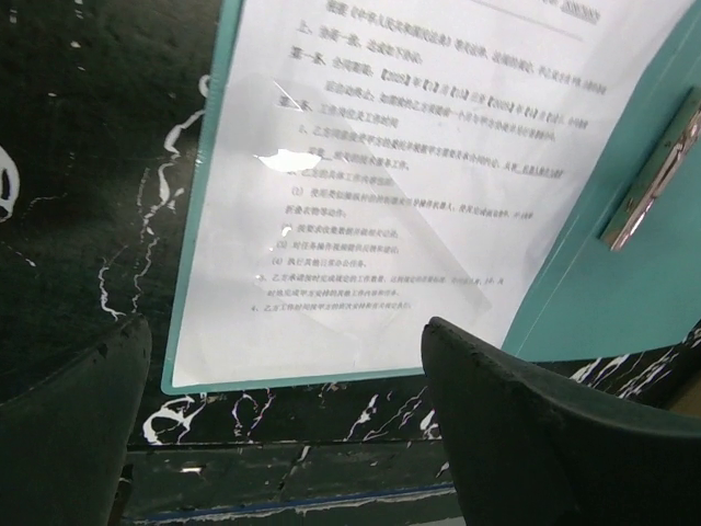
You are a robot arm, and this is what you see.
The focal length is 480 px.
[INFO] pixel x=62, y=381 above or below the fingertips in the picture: below
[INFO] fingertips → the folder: 35.7 cm
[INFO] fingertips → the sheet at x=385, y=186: 9.8 cm
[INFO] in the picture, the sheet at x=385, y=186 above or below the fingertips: above
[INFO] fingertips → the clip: 26.3 cm
